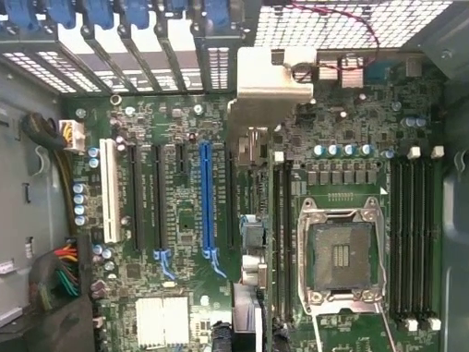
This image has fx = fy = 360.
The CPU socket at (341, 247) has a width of 0.08 m.
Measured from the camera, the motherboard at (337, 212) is 0.32 m away.
